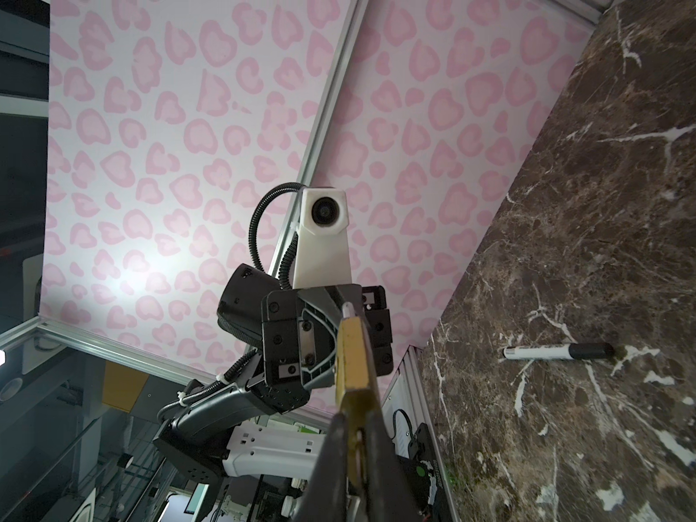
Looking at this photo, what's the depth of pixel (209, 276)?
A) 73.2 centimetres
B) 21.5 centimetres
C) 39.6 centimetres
A) 73.2 centimetres
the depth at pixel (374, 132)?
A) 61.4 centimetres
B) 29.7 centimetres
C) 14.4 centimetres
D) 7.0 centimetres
A) 61.4 centimetres
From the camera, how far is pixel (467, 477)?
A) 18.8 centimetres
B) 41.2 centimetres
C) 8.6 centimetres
B) 41.2 centimetres
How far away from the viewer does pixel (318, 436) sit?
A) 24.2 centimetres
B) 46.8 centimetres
B) 46.8 centimetres
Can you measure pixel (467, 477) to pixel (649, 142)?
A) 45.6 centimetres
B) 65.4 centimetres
A) 45.6 centimetres
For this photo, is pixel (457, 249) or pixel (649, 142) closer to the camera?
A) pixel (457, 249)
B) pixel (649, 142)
B) pixel (649, 142)
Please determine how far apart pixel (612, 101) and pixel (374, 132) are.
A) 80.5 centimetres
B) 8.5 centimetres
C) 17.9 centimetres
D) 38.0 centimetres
D) 38.0 centimetres
